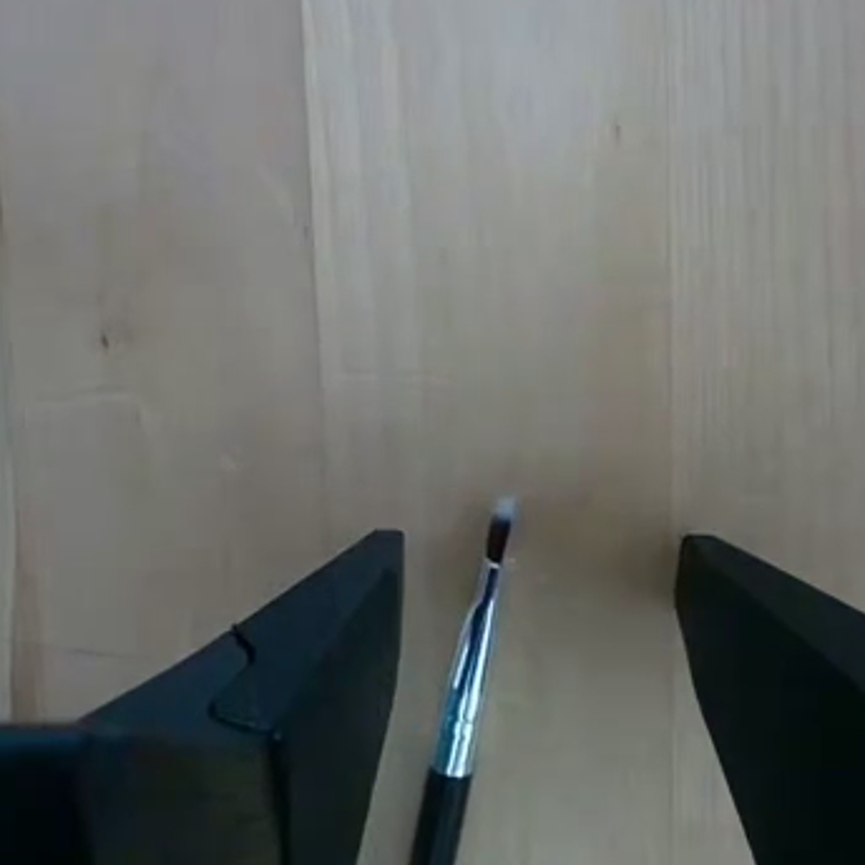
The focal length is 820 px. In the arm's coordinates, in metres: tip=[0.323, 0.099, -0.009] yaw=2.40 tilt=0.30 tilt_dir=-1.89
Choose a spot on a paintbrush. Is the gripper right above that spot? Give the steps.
Paintbrush: pixel (471, 670)
Going straight down, the gripper lands at: (541, 563)
Error right in the image ≈ -0.010 m
Error up in the image ≈ -0.016 m
Image right, in the arm's axes = (cos(yaw), sin(yaw)) = (cos(2.40), sin(2.40)) = (-0.737, 0.675)
Image up, in the arm's axes = (-sin(yaw), cos(yaw)) = (-0.675, -0.737)
Move = error right · image right + error up · image up = -0.010 · (-0.737, 0.675) + (-0.016) · (-0.675, -0.737) = (0.018, 0.005) m
Target = tip + move = (0.323, 0.099) + (0.018, 0.005) = (0.341, 0.104) m
Length of the move = √(0.018² + 0.005²) = 0.019 m
Lined up (within 0.02 m)? 0.019 < 0.02, so yes
